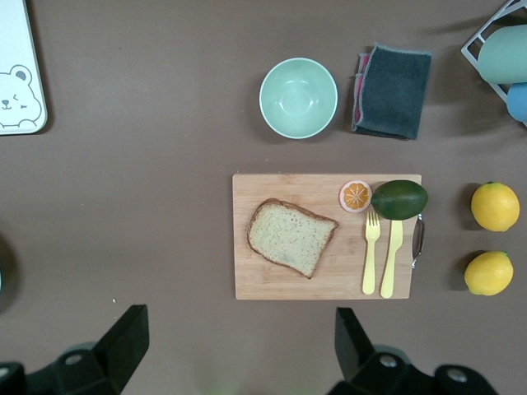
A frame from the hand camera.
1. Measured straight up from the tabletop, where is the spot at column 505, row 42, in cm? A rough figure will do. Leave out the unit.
8
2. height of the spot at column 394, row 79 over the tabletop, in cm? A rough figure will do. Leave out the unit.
2
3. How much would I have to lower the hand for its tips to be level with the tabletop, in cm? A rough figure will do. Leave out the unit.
41
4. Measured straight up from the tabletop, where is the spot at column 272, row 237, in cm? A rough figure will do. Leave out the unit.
3
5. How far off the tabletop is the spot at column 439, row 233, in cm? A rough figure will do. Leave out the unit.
0
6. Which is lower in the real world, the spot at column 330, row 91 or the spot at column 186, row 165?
spot at column 186, row 165
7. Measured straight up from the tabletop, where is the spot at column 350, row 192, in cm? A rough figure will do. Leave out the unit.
2
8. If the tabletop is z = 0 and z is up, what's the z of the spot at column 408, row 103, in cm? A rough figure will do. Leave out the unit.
2
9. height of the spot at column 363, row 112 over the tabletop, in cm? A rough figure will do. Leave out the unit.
3
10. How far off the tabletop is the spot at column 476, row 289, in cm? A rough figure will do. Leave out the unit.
4
